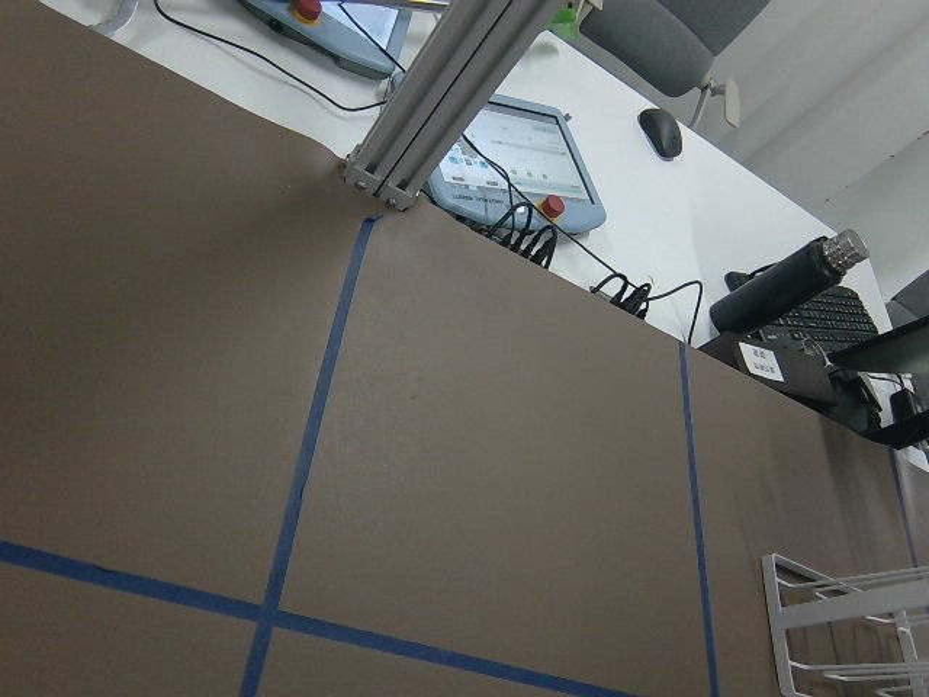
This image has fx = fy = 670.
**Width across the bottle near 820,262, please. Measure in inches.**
2.6

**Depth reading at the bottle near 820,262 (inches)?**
36.4

